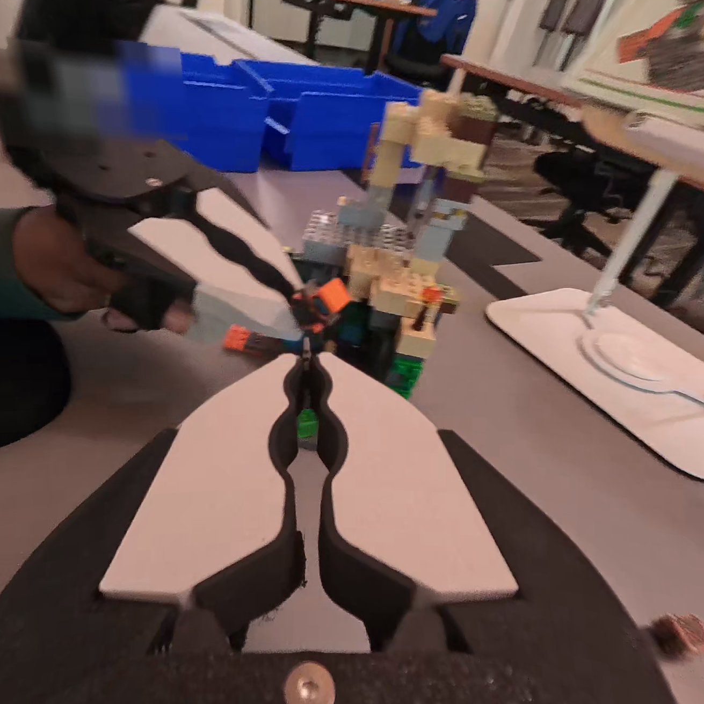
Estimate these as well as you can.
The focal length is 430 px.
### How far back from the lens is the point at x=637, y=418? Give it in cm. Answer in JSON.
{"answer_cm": 35.6}

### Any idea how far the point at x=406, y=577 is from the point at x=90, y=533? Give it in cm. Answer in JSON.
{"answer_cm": 5.2}

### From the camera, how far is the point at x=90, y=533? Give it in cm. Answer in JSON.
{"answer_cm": 6.5}

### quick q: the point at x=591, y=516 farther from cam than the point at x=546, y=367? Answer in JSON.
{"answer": false}

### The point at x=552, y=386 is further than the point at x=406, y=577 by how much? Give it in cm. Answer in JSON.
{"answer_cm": 30.8}

